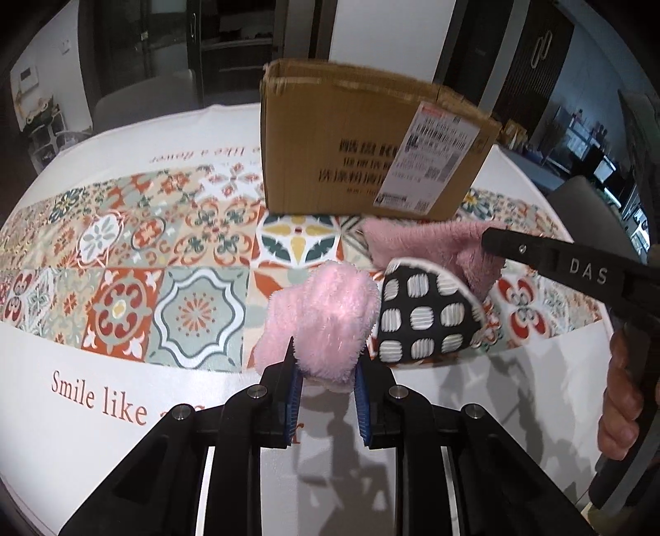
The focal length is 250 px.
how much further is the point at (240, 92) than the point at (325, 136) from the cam 216.9 cm.
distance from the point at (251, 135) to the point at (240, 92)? 300.2 cm.
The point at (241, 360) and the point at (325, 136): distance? 19.6 cm.
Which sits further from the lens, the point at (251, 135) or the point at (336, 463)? The point at (251, 135).
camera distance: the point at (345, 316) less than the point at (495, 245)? Yes.
